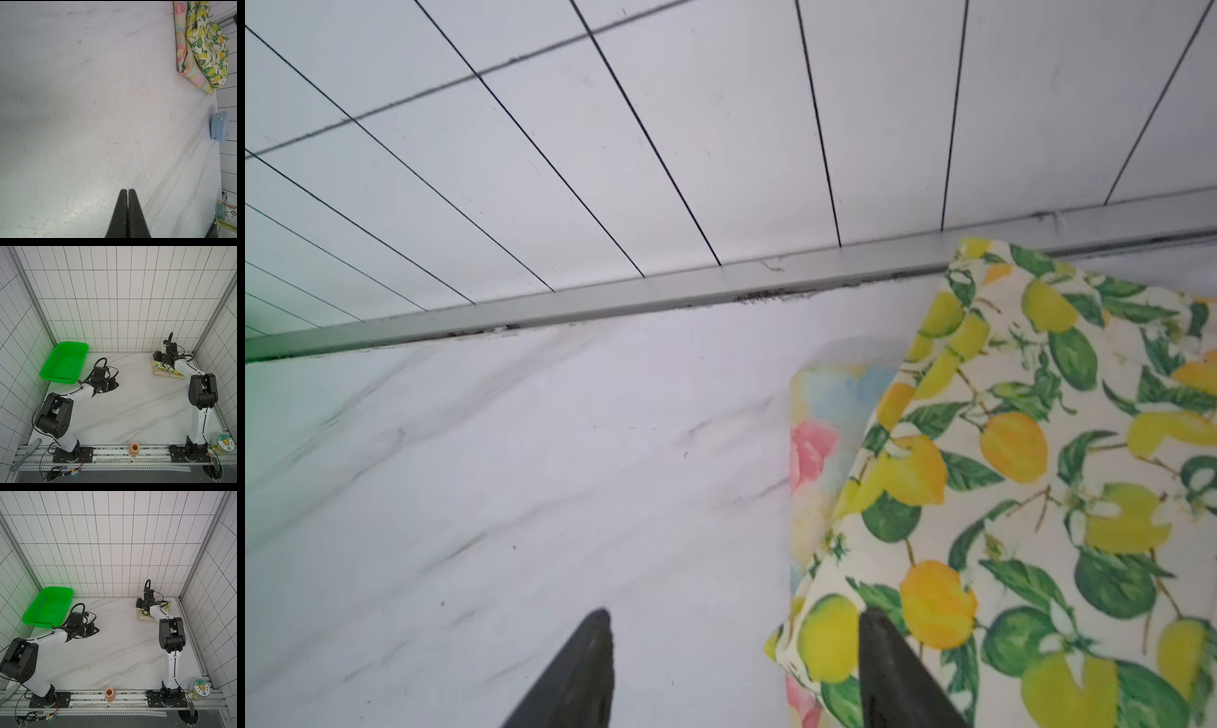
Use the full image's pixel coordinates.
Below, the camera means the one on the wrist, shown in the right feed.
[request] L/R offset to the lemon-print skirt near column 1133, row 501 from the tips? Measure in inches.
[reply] 5.1 inches right
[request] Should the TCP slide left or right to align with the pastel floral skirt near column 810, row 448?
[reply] Right
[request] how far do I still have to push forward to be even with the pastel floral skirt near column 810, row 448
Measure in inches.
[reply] Roughly 4.4 inches
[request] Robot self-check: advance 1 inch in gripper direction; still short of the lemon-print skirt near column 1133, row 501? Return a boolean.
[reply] True
